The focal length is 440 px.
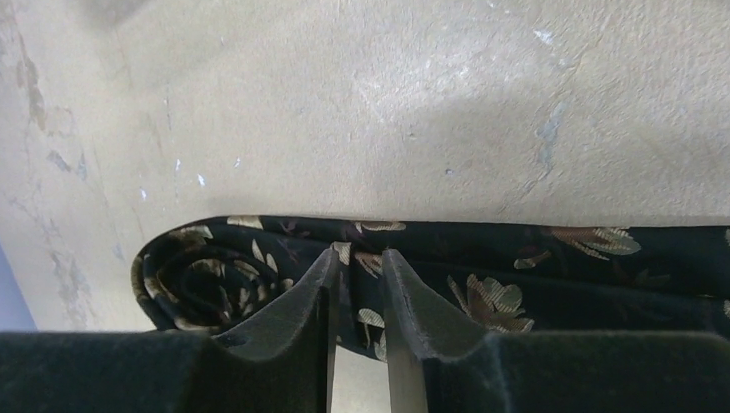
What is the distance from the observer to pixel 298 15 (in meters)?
0.173

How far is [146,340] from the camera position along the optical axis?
0.033 m

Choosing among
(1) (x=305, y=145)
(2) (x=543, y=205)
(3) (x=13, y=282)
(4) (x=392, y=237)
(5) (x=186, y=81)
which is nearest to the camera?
(2) (x=543, y=205)

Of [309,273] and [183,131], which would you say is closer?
[309,273]

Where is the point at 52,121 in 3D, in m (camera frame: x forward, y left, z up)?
(0.338, 0.245, 0.066)

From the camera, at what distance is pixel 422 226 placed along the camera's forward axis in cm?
16.5

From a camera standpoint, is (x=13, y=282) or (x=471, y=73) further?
(x=13, y=282)

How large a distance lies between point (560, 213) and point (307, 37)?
4.56 inches

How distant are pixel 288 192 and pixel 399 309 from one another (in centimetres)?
12.3

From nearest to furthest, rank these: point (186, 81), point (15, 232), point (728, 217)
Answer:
point (728, 217), point (186, 81), point (15, 232)

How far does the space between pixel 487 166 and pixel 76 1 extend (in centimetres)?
27.1

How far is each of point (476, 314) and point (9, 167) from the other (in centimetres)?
49.1

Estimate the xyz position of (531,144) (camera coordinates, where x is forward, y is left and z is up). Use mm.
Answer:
(137, -52, 19)

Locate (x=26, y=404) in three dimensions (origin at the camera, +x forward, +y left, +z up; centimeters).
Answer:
(3.0, 2.4, -1.4)

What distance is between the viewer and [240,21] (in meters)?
0.192

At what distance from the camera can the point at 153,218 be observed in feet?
0.960

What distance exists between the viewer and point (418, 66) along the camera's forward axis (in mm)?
150

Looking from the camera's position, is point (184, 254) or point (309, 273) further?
point (184, 254)

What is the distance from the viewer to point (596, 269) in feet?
0.433

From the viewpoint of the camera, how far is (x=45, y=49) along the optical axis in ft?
1.006

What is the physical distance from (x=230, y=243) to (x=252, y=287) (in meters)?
0.027

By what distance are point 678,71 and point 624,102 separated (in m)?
0.014

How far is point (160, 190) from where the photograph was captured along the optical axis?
27.5 cm
